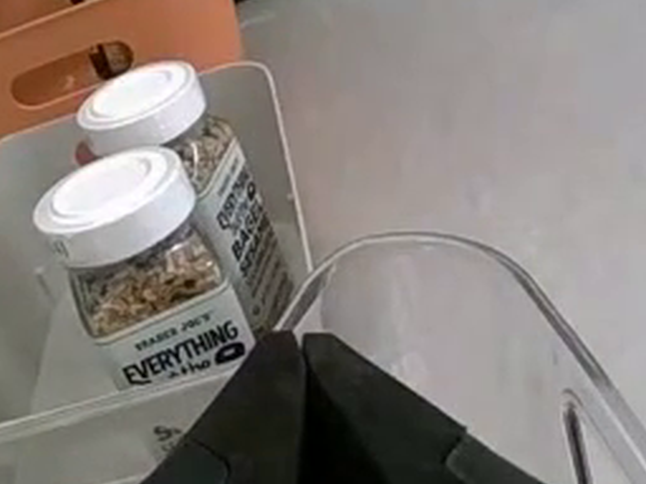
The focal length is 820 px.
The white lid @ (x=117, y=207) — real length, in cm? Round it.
Approximately 4 centimetres.

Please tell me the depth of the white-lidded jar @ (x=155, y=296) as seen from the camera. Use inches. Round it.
I'd estimate 9 inches.

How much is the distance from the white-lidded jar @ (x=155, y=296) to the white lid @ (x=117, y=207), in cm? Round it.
Roughly 3 centimetres.

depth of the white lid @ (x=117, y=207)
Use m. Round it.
Close to 0.21 metres.

